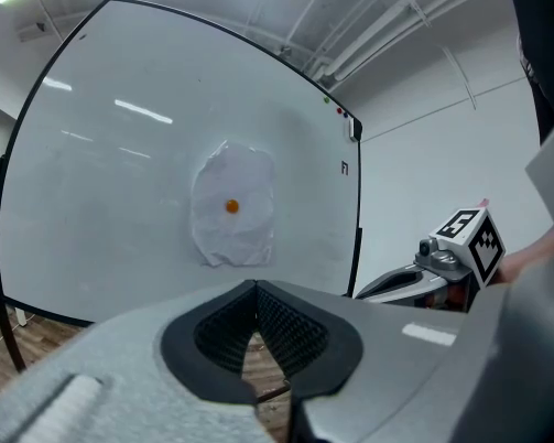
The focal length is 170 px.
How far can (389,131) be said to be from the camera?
138.5 cm

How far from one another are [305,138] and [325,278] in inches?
21.02

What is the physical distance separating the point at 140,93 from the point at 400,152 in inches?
73.02

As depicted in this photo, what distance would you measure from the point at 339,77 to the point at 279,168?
6.006ft

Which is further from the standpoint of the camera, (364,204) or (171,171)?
(364,204)

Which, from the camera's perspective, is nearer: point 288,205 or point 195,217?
point 195,217

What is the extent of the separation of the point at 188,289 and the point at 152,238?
14.5 centimetres

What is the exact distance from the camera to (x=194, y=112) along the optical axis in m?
0.316

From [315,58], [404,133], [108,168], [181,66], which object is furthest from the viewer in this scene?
[315,58]

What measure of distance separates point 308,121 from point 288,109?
103 mm

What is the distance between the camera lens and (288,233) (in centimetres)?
51.4

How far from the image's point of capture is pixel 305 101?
543 millimetres

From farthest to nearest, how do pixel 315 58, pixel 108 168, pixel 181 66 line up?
pixel 315 58
pixel 181 66
pixel 108 168

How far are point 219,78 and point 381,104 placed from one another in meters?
1.900

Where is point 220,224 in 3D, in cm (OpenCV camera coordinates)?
(-13.2, 0.8, 37.8)

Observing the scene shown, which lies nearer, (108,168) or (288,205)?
(108,168)

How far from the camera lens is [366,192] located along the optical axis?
5.396 feet

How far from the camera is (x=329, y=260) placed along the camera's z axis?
0.657 metres

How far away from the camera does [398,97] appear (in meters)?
1.243

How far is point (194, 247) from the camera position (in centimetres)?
34.7

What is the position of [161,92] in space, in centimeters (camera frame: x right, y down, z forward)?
(-26.4, -29.8, 26.0)

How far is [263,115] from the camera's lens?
0.435 metres

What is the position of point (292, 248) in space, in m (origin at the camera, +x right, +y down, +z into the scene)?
(0.049, 0.085, 0.529)
